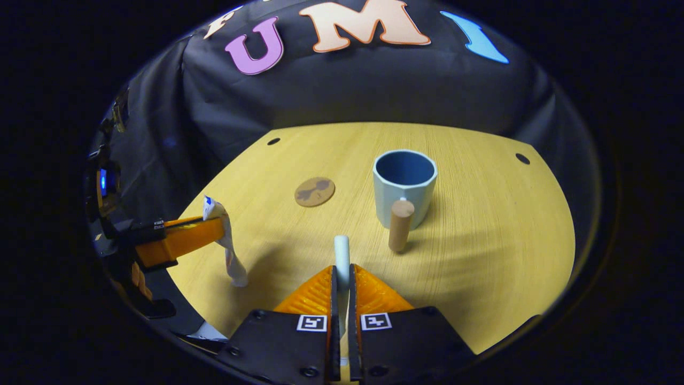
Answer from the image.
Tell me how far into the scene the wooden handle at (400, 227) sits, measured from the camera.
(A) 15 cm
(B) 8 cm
A
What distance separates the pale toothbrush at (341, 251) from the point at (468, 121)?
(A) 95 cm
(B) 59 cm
B
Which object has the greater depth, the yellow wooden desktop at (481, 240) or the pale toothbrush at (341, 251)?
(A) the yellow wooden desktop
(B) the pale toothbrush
A
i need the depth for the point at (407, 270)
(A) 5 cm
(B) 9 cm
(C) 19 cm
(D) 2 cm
C
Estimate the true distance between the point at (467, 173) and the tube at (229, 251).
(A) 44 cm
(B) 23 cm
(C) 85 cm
A
